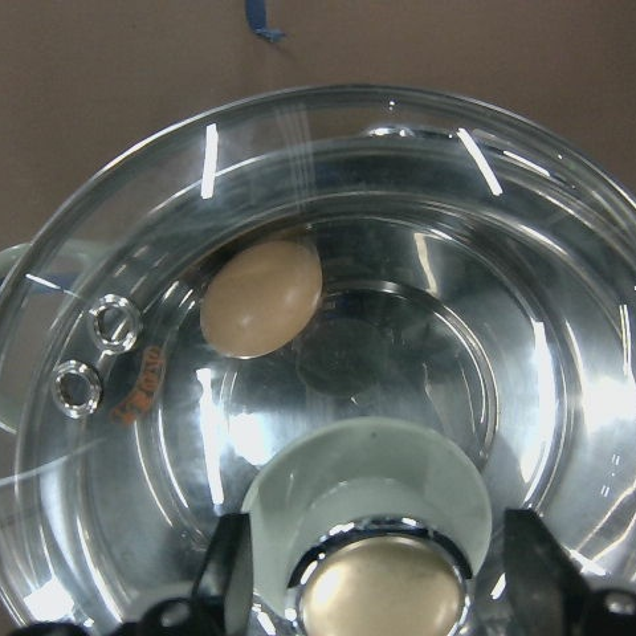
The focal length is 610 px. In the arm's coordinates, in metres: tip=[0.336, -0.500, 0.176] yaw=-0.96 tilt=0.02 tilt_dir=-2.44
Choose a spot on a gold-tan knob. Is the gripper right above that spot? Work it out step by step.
Gold-tan knob: pixel (383, 599)
Spot straight below the gripper: (376, 544)
Offset right in the image ~ 0.000 m
Offset up in the image ~ -0.004 m
Image right, in the arm's axes = (cos(yaw), sin(yaw)) = (cos(-0.96), sin(-0.96)) = (0.574, -0.819)
Image up, in the arm's axes = (-sin(yaw), cos(yaw)) = (0.819, 0.574)
Move = offset right * image right + offset up * image up = 0.000 * (0.574, -0.819) + (-0.004) * (0.819, 0.574) = (-0.003, -0.002) m
Goal = tip + move = (0.336, -0.500) + (-0.003, -0.002) = (0.333, -0.502) m
Distance to move = sqrt((-0.003)**2 + (-0.002)**2) = 0.004 m
Lined up (within 0.02 m)? 0.004 < 0.02, so yes
